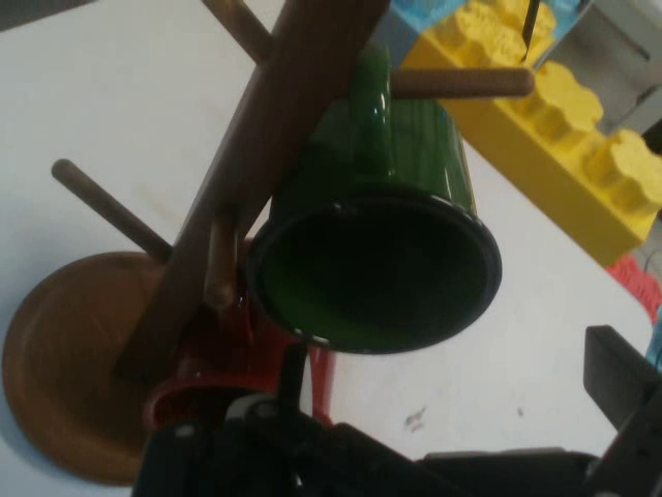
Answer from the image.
(1) Is the green mug located at <373, 258> more than 0.11 metres wide, edge to edge? (yes/no)
Solution: no
